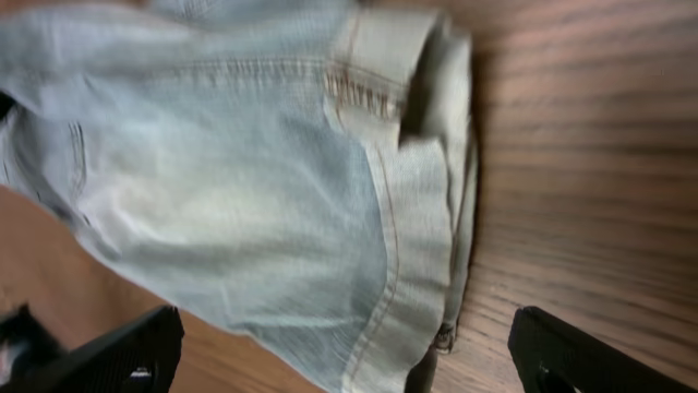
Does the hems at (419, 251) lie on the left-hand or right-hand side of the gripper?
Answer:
I'm going with right.
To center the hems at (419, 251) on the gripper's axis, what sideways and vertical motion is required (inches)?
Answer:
It's 1.4 inches right and 1.0 inches down in the gripper's frame.
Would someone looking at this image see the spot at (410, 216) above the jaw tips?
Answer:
Yes.
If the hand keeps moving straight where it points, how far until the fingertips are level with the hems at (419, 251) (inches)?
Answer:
That'd be 2.8 inches.
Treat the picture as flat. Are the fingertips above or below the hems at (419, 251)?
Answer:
In the picture, the fingertips are below the hems at (419, 251).
